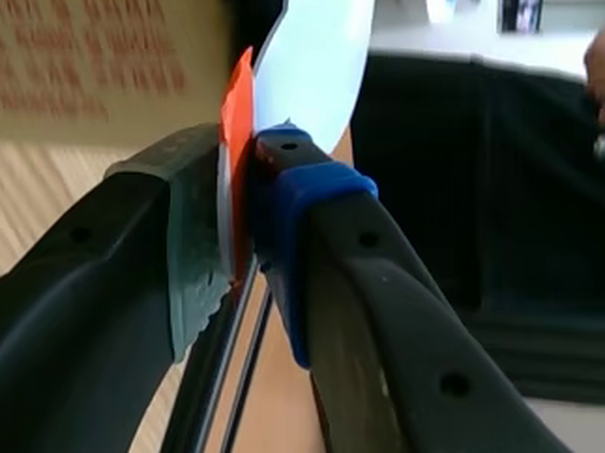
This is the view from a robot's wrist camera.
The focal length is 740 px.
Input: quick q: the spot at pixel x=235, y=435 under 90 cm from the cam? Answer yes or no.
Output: yes
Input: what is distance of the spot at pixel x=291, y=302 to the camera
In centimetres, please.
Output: About 10.7 cm.
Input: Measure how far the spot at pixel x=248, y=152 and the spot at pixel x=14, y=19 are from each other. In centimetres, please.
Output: roughly 6.1 cm
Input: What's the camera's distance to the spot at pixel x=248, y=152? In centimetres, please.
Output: Estimated at 12.2 cm.
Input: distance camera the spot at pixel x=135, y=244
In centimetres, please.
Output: 9.2 cm from the camera.
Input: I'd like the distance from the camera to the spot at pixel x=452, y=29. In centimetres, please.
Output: Somewhere near 232.9 cm.
